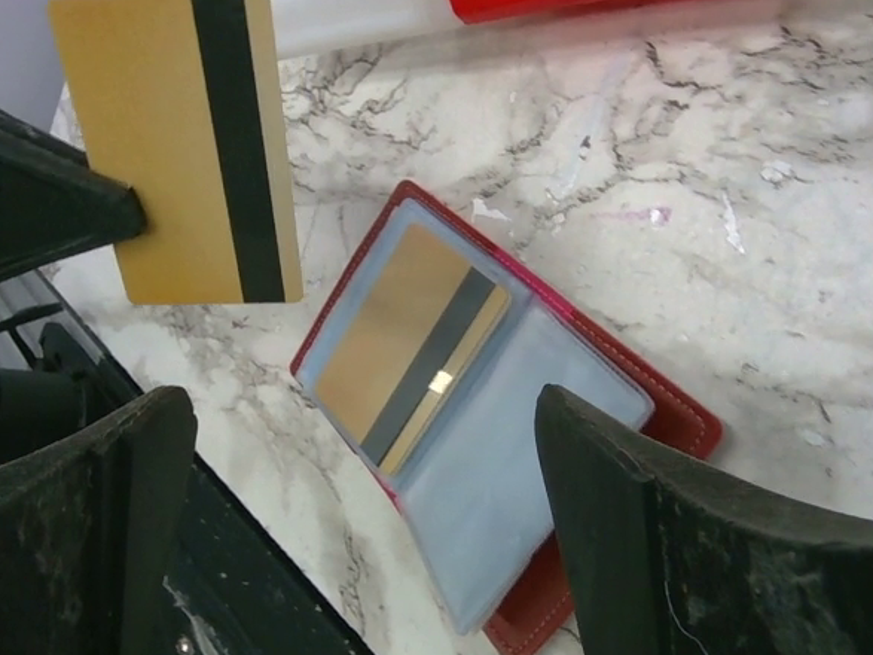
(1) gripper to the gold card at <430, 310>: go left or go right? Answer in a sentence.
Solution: Relative to the gripper, the gold card at <430, 310> is on the right.
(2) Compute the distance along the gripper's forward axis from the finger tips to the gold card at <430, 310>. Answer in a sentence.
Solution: Ignoring sideways offset, the gold card at <430, 310> is ahead of the fingertips along the tool axis by 7.8 centimetres.
